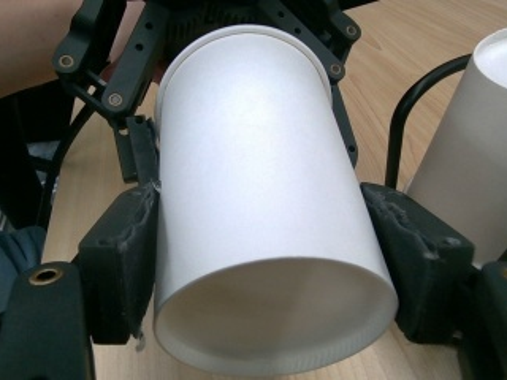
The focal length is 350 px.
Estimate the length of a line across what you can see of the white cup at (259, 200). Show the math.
True span ≈ 4.7 cm
Endpoints: (160, 200), (362, 200)
Apparent span = 362 - 160 = 202 px
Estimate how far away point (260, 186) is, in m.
0.07
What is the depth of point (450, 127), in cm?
15.0
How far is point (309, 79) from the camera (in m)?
0.10
